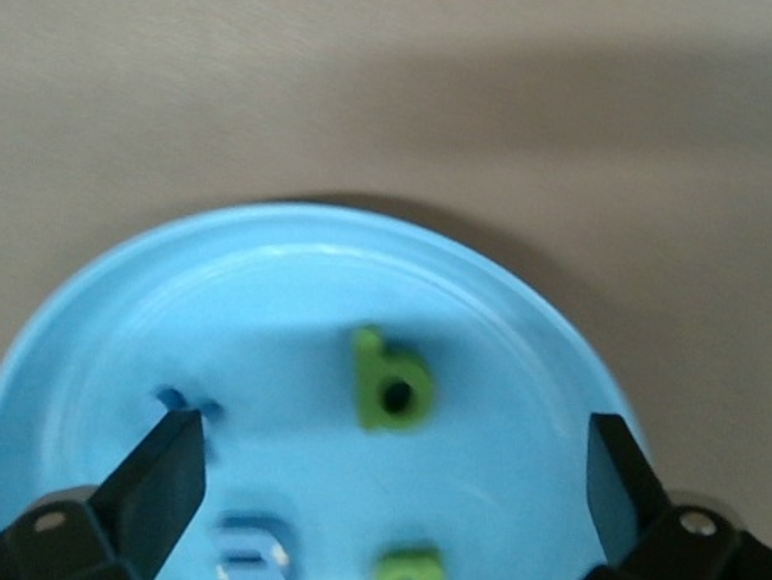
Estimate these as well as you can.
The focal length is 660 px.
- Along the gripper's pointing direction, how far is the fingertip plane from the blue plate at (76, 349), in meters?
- It's 0.03 meters.
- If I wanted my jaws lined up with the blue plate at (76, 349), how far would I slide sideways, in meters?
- 0.10 meters to the left or so.
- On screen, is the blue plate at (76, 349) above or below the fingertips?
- The blue plate at (76, 349) appears above the fingertips in the image.
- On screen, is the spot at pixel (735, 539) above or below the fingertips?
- In the frame, the spot at pixel (735, 539) is below the fingertips.
